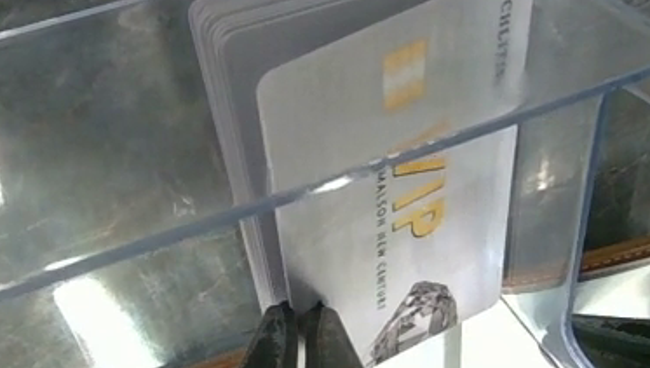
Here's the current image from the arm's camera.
The z-distance from the camera to the point at [478, 288] is 17.3cm.
The z-distance from the camera to the point at [284, 217] is 13.3cm.
The z-distance from the camera to the point at [453, 170] is 14.8cm.
The z-distance from the camera to the point at [345, 278] is 14.7cm.
The z-distance from the camera to the point at [375, 102] is 13.8cm.
The z-distance from the camera to the point at [450, 293] is 16.8cm.
The picture puts the point at [342, 114] at a depth of 13.6cm.
As the crow flies, the point at [342, 114] to the point at [453, 170] is 2.7cm.
